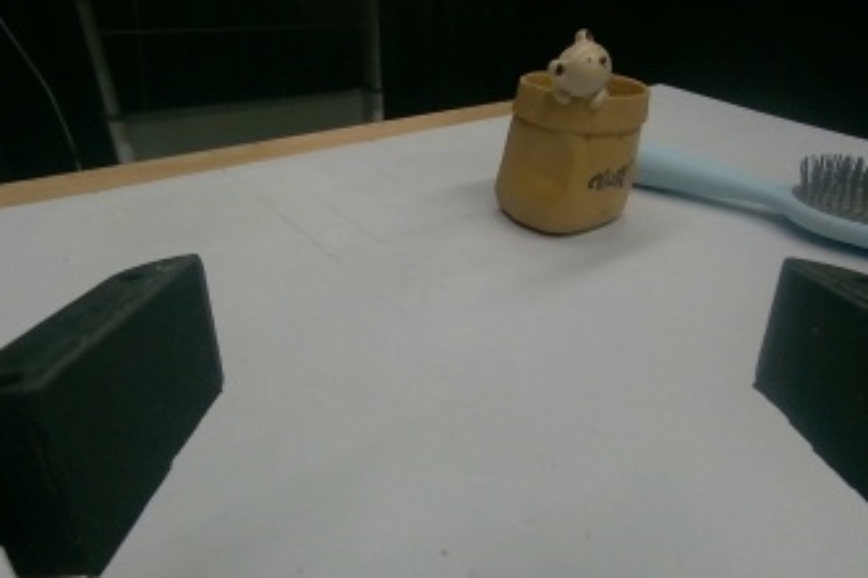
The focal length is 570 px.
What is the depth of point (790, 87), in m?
0.818
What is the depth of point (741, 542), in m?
0.169
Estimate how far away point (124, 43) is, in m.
1.393
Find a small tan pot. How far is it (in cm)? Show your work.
Pixel: (568, 153)
Endpoints: (553, 234), (582, 101)
Apparent span = sqrt((582 - 553)**2 + (234 - 101)**2) = 136 px
True span ~ 7.3 cm
Depth = focal length * true span / apparent span = 570 * 7.3 / 136 = 30.6 cm
